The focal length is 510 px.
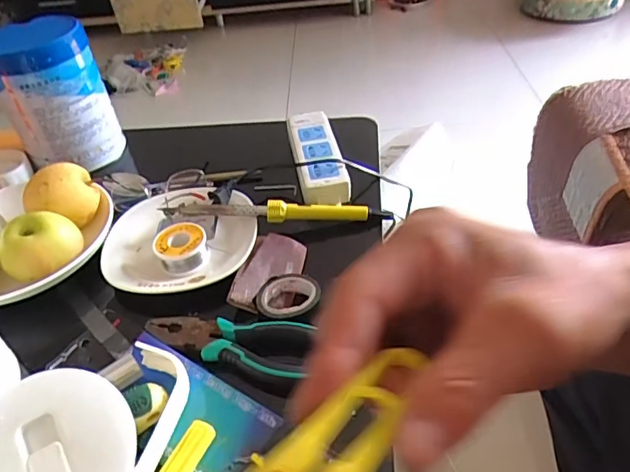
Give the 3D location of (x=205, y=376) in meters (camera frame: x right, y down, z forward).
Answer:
(-0.092, 0.118, 0.429)

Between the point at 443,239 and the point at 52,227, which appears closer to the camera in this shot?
the point at 443,239

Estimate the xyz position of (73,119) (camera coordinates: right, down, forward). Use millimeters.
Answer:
(-291, -140, 617)

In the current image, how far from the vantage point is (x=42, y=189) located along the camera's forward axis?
0.529 meters

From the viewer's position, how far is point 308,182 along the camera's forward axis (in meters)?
0.581

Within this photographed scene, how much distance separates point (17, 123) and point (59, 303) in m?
0.252

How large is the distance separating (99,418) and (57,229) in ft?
0.736

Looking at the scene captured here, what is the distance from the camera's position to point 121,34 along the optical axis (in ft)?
5.143

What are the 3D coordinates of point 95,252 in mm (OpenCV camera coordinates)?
(-225, 16, 526)

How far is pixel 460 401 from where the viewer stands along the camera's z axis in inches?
6.14

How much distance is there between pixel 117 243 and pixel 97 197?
6.3 centimetres

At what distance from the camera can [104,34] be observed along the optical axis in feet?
5.111

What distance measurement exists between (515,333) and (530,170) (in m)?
0.933

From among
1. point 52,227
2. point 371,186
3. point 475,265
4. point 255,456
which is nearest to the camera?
point 475,265

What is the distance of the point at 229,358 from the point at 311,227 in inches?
7.64

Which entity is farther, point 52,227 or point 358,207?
point 358,207

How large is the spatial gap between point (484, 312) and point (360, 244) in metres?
0.416

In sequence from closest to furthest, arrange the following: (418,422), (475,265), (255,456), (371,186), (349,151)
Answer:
1. (418,422)
2. (475,265)
3. (255,456)
4. (371,186)
5. (349,151)

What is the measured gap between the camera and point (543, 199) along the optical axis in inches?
38.44

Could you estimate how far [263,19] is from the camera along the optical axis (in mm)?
1582

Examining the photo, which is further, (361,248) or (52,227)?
(361,248)

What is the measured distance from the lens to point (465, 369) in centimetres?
16.1

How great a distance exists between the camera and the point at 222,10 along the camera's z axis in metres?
1.454
